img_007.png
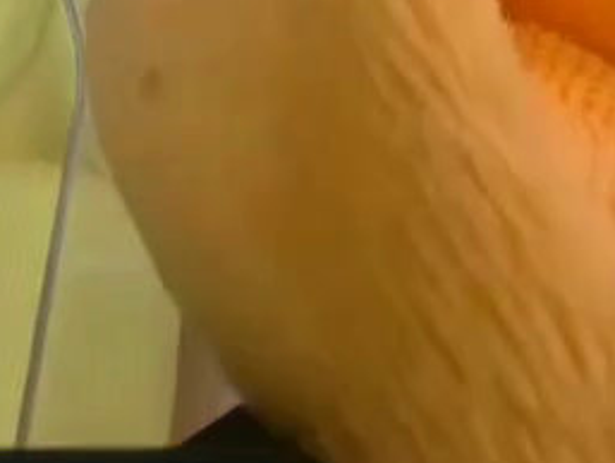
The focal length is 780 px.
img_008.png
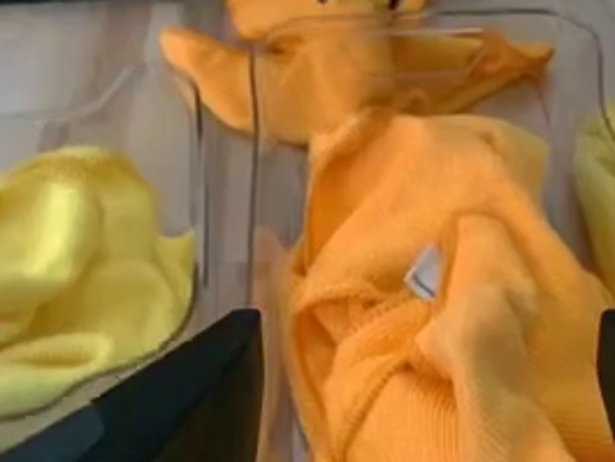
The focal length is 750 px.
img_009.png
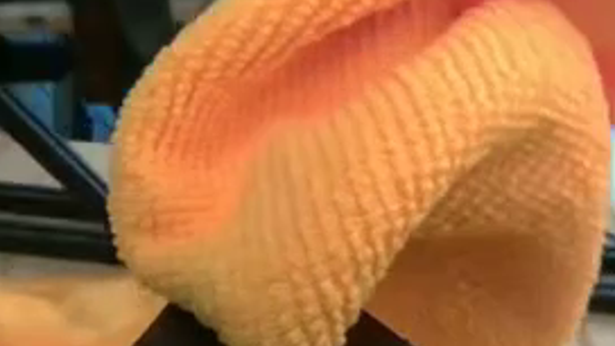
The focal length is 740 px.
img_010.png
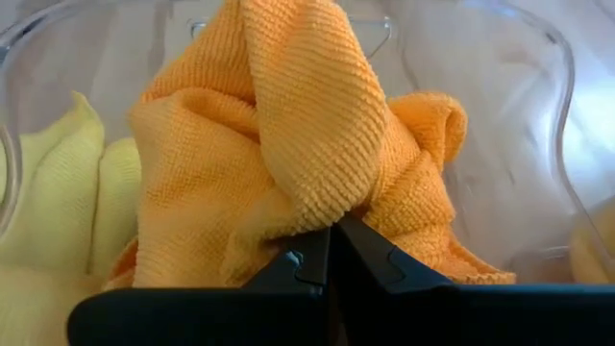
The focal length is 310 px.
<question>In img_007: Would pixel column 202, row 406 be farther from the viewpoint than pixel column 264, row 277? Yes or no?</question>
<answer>yes</answer>
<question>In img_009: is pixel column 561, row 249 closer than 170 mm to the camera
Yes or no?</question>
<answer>yes</answer>
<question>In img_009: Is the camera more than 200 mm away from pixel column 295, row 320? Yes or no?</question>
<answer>no</answer>
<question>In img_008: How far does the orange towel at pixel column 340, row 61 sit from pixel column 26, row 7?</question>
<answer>About 296 mm apart.</answer>
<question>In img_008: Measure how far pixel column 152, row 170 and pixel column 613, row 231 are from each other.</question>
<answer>roughly 268 mm</answer>
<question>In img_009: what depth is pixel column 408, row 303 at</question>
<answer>Depth: 112 mm.</answer>
